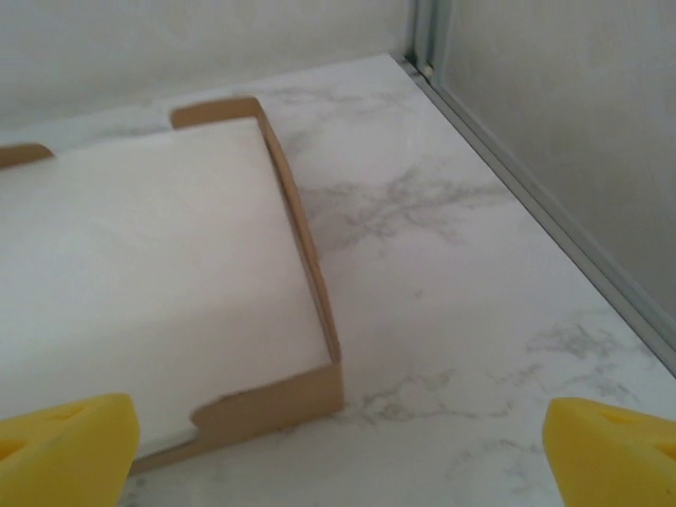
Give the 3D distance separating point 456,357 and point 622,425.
Close to 15.2 cm.

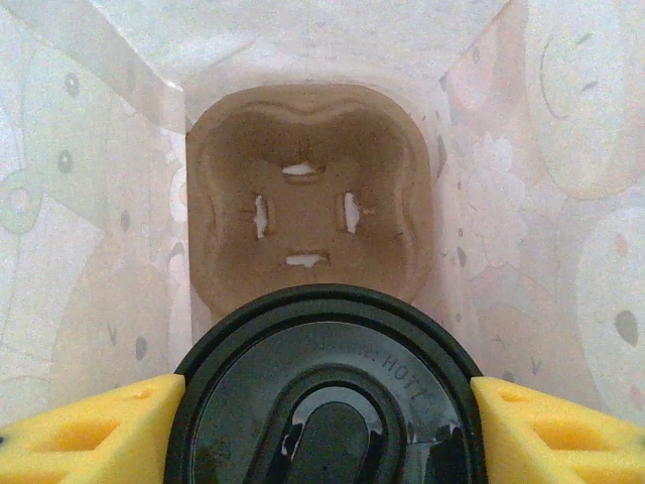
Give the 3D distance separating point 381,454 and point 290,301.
Close to 3.5 cm.

